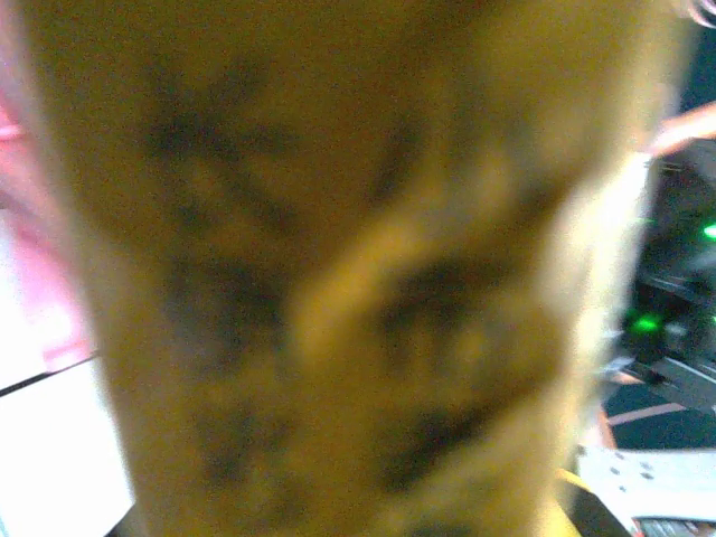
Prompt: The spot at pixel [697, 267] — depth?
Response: 22.0 centimetres, roughly.

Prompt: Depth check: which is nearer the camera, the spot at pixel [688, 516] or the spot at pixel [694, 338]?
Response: Closer: the spot at pixel [694, 338]

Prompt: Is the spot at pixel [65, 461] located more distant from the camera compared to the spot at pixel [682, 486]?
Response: no

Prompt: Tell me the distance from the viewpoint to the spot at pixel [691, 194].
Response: Close to 20.7 centimetres.

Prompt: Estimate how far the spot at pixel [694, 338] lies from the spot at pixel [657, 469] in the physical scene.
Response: They're about 27.0 centimetres apart.

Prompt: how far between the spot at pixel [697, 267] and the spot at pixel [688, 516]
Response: About 33.0 centimetres, straight-line.

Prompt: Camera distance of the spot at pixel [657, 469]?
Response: About 43.9 centimetres from the camera.

